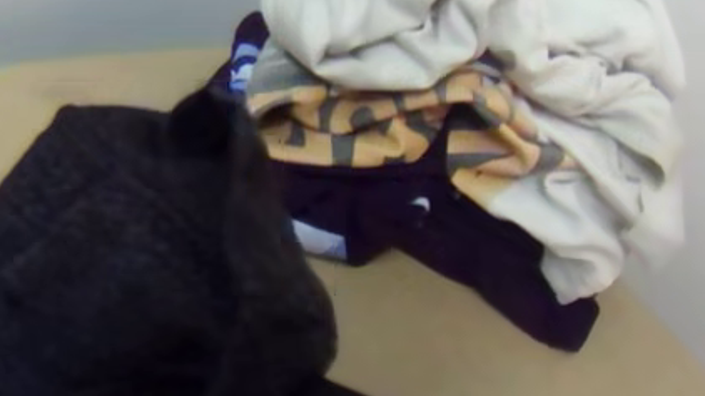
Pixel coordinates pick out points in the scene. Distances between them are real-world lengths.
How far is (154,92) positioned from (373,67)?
184mm

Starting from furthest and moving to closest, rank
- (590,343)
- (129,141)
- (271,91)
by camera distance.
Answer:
(590,343) > (271,91) > (129,141)

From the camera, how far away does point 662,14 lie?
306 millimetres

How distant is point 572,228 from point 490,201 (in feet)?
0.154

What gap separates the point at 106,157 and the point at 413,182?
23.1 cm

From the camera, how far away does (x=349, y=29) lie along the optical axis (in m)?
0.246

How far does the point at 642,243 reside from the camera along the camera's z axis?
28.4 centimetres

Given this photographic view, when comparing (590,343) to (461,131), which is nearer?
(461,131)

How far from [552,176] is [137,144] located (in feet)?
0.804

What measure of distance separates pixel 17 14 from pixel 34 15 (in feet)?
0.048

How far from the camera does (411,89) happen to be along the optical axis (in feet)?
0.887

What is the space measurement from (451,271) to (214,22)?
0.337 meters

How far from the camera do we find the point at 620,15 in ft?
0.971

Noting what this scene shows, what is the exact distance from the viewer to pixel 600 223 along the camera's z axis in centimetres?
29.1

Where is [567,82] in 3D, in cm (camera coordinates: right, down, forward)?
(11.3, -5.9, 28.3)

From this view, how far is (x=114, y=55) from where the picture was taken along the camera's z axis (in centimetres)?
39.7

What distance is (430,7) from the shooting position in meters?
0.260

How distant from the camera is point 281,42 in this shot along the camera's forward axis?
0.286m

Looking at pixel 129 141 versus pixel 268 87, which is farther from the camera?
pixel 268 87

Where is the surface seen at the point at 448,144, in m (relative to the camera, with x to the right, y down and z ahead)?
(0.051, -0.028, 0.301)

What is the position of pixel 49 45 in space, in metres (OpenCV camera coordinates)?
(-0.237, -0.126, 0.404)

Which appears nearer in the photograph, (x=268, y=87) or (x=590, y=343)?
(x=268, y=87)

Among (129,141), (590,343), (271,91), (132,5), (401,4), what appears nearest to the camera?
(129,141)
